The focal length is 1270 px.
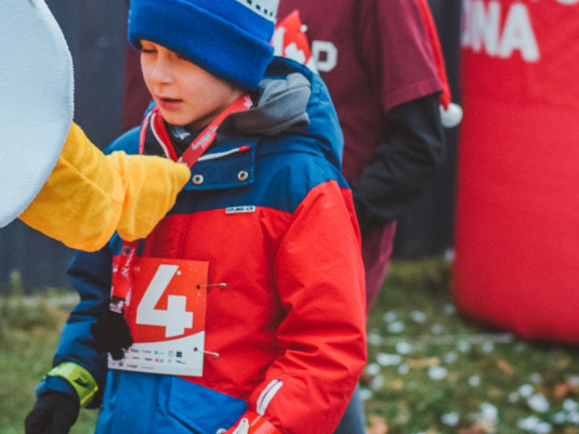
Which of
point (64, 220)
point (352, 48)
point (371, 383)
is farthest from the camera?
point (371, 383)

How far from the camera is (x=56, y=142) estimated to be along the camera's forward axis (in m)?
1.92

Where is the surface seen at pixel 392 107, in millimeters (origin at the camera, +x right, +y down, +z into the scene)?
(283, -303, 3547)

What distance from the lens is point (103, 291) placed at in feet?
8.92

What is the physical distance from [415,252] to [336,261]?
18.6ft

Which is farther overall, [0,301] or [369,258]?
[0,301]

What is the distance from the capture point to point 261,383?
2376 millimetres

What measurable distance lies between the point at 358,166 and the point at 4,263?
3537 millimetres

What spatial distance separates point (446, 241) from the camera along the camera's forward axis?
8.13m

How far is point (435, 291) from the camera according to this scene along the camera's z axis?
7427mm

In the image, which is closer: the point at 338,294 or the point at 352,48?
the point at 338,294

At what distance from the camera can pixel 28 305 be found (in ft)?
21.7

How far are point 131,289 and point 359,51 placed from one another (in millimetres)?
1331

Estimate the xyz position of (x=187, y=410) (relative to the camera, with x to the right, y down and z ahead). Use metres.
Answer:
(-0.19, 0.37, 2.42)

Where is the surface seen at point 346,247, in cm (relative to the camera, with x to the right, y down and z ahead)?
(11, 6, 245)

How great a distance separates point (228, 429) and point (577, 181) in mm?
4011

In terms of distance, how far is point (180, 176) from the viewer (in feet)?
7.77

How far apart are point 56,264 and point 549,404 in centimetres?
269

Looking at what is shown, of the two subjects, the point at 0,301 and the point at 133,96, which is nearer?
the point at 133,96

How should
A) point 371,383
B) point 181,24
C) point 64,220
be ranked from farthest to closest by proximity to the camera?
point 371,383 > point 181,24 > point 64,220

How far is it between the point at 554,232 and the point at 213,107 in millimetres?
3885

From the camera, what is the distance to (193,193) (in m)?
2.47

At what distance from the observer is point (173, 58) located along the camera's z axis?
8.18ft
